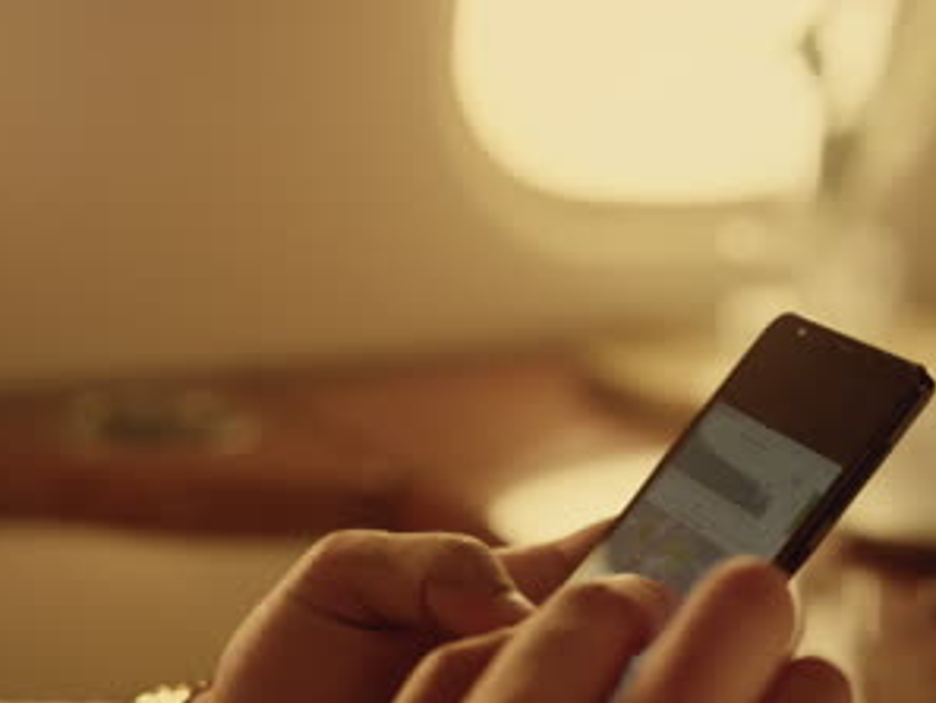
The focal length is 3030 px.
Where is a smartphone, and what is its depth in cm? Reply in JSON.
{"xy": [767, 458], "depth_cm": 90.1}
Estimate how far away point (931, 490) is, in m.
1.191
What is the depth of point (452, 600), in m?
0.879
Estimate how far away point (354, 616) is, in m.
0.915
